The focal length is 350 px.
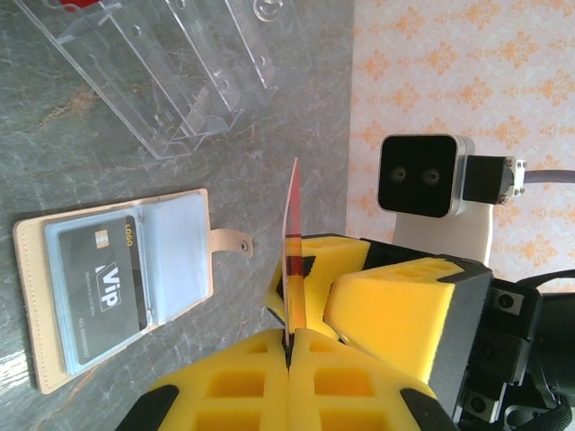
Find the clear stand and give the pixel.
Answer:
(171, 81)

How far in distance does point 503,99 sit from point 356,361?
70.5 centimetres

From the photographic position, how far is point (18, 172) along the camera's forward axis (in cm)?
18.7

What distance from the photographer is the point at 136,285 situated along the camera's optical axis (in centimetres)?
25.2

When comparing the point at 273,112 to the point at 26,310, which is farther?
the point at 273,112

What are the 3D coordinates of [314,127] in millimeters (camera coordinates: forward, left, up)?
(540, -47, 137)

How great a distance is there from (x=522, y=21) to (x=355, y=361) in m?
0.750

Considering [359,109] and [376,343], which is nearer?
[376,343]

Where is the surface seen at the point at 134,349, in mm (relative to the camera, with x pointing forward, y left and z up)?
(267, 113, -101)

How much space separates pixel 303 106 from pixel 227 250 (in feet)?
0.820

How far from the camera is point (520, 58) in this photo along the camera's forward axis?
0.603 metres

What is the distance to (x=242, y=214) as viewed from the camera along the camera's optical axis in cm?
38.4

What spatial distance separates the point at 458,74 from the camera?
648 millimetres

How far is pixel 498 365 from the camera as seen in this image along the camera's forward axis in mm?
145

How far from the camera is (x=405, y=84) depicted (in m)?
0.689

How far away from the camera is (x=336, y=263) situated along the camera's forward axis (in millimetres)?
155

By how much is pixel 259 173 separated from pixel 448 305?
0.318 meters

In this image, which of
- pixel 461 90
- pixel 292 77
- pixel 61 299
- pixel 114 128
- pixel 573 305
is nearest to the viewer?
pixel 573 305
